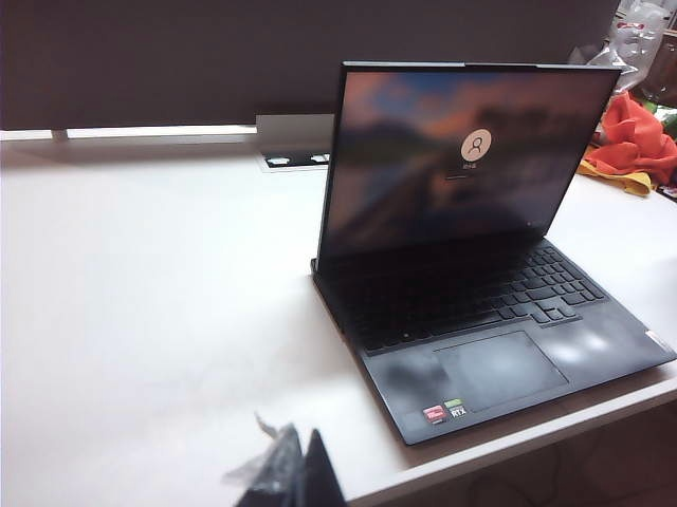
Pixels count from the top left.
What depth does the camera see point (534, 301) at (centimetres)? 59.0 cm.
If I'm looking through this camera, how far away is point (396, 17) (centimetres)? 85.4 cm.
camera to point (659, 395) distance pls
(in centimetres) 51.8 cm.
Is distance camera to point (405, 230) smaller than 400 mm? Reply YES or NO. NO.
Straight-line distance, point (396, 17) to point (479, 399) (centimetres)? 68.6 cm.
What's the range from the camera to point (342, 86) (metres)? 0.446 m.
